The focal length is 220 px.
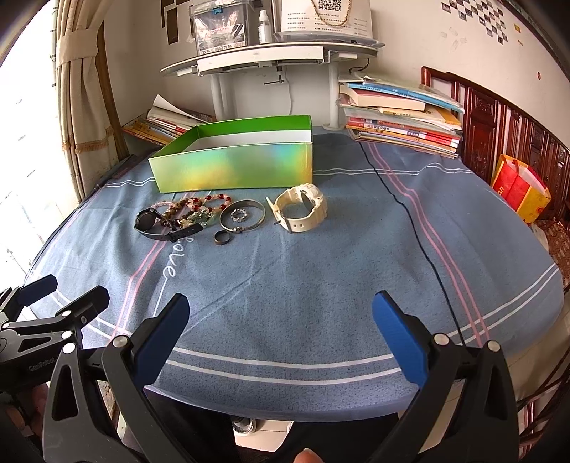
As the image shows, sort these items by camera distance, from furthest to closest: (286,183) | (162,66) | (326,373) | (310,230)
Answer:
(162,66) > (286,183) > (310,230) > (326,373)

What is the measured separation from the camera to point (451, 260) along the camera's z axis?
197 millimetres

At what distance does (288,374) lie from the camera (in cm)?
13.6

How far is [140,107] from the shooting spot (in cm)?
55.5

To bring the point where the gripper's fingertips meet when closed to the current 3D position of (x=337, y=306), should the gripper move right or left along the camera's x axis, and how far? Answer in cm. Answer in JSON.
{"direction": "right", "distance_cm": 4.7}

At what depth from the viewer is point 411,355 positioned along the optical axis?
0.06 m

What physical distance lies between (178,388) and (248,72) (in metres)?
0.75

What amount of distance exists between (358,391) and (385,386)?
0.070 feet

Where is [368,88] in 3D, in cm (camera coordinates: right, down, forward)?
(18.5, -30.5, 36.9)

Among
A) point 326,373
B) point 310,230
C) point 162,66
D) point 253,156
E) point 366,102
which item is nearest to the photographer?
point 326,373

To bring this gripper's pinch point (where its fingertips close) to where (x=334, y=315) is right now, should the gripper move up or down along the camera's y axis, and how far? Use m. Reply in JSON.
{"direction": "down", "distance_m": 0.034}

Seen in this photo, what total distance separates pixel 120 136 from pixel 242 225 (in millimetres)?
566

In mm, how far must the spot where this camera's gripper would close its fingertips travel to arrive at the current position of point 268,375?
70

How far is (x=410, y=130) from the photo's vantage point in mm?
419

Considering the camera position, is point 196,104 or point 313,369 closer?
point 313,369

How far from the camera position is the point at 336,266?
212mm

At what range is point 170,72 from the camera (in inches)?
13.37

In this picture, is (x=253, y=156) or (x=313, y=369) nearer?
(x=313, y=369)

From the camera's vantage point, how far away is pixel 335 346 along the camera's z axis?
15.1 cm

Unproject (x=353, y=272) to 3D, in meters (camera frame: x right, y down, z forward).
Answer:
(0.070, 0.040, 0.204)

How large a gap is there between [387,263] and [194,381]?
210mm

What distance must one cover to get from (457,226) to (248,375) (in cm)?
31.3

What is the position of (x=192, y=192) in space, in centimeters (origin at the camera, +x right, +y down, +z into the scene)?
(-15.4, -6.7, 35.1)

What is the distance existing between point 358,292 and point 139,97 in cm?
84.7

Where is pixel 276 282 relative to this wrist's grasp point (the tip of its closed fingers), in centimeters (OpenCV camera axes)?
(-0.6, 1.2, 7.3)

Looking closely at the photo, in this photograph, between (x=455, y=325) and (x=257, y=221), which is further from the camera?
(x=257, y=221)

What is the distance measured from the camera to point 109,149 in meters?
0.44
